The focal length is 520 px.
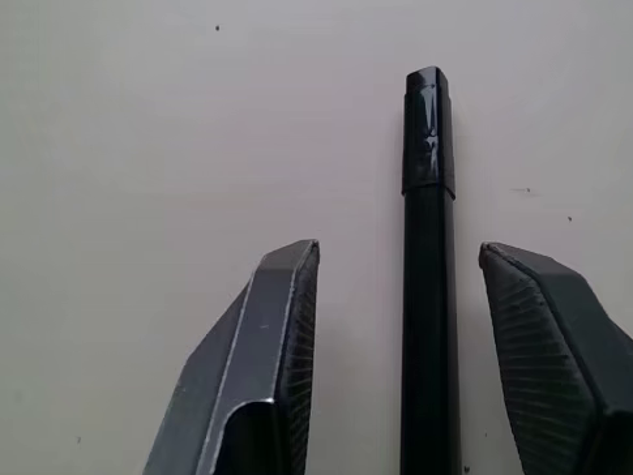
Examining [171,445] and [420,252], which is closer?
[171,445]

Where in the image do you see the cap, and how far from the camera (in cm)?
(427, 132), 11.5 cm

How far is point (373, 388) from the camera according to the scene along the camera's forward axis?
10.9 cm

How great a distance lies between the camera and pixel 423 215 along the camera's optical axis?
0.110m

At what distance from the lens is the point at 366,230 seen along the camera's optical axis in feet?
0.402

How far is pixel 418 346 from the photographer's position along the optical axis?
101 mm

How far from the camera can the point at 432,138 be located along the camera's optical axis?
0.115m

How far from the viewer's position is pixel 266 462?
66mm

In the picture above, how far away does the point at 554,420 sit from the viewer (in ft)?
0.222

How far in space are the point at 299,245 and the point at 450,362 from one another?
37 mm

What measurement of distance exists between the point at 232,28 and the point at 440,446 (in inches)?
4.91

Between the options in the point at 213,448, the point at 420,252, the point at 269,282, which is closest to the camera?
the point at 213,448

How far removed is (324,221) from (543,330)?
0.209 feet

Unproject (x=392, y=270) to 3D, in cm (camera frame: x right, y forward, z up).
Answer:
(1.7, 11.8, -0.8)

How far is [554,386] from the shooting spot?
0.221ft

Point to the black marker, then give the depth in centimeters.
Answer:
[427,347], 10.0 centimeters

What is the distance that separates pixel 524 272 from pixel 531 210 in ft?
0.136

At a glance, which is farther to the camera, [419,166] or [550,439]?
[419,166]

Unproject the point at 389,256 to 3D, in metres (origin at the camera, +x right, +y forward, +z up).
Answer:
(0.017, 0.119, -0.004)
